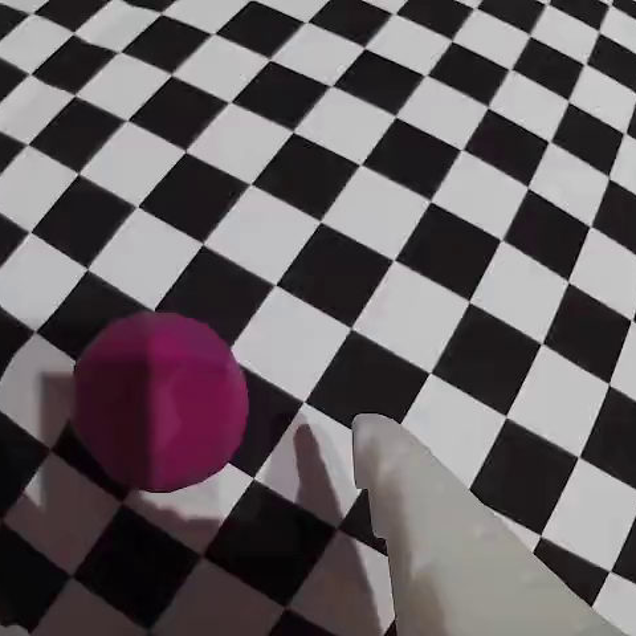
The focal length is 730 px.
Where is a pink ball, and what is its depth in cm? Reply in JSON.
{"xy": [162, 398], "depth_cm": 12.1}
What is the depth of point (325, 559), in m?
0.141
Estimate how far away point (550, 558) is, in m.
0.141
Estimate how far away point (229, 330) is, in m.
0.162
